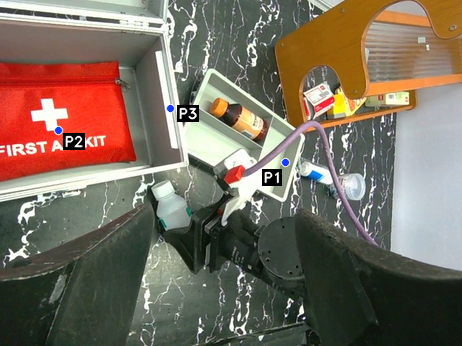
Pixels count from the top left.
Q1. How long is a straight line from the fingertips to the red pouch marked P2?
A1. My estimate: 27.1 cm.

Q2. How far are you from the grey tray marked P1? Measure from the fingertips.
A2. roughly 42.9 cm

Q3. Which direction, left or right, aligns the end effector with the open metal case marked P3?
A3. That's left.

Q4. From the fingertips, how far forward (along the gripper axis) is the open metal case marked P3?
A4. 18.9 cm forward.

